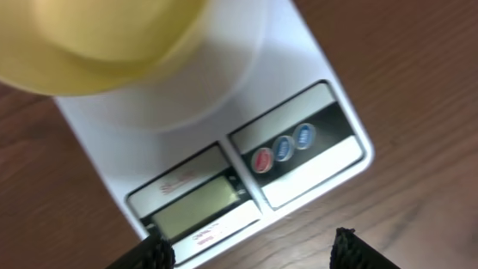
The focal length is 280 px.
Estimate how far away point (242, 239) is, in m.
0.188
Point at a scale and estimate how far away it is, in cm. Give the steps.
Pixel: (209, 176)
Edges: (108, 189), (327, 60)
Size in pixels = sqrt((327 - 108)**2 + (189 - 60)**2) = 254 px
Actual size ~ 15.1 cm
Depth = focal length * actual size / size in pixels = 280 * 15.1 / 254 = 16.6 cm
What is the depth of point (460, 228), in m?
0.186
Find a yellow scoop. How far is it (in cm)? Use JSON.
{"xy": [65, 45], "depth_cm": 14.3}
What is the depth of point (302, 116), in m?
0.166
